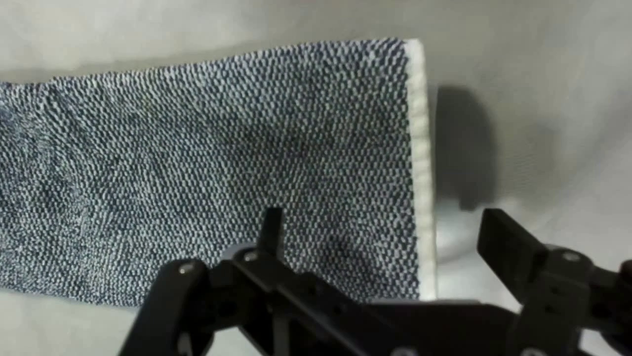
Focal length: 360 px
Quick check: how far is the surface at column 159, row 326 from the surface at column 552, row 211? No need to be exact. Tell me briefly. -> About 0.19 meters.
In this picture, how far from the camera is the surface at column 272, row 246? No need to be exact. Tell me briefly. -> Estimated at 0.13 meters.
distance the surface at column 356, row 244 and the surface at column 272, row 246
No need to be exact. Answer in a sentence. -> My estimate is 0.06 meters.
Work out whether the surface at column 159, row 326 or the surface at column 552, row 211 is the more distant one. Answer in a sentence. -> I think the surface at column 552, row 211.
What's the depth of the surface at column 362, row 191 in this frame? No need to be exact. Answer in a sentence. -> It's 0.17 meters away.
